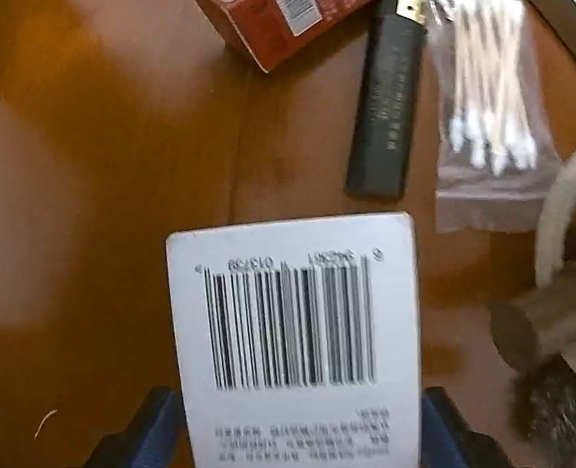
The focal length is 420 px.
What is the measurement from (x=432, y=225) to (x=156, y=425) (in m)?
0.124

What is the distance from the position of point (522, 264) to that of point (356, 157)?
0.081m

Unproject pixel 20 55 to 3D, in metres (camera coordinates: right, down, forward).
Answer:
(-0.158, -0.112, 0.199)

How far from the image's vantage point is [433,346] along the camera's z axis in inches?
6.18

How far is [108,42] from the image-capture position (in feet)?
0.625

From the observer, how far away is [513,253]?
155mm

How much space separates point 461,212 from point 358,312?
3.40 inches

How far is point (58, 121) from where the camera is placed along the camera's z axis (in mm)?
193

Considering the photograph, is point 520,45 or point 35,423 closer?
point 520,45

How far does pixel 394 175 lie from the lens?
15.2 cm

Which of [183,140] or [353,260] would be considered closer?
[353,260]

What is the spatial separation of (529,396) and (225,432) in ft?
0.434

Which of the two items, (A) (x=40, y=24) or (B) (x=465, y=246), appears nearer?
(B) (x=465, y=246)

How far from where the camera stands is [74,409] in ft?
0.601

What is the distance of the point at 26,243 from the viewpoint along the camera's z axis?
0.190 m

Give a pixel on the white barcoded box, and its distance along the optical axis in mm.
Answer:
(302, 365), 97 mm

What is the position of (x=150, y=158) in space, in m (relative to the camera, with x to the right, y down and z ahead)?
(-0.062, -0.035, 0.184)

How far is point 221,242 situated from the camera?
3.87 inches
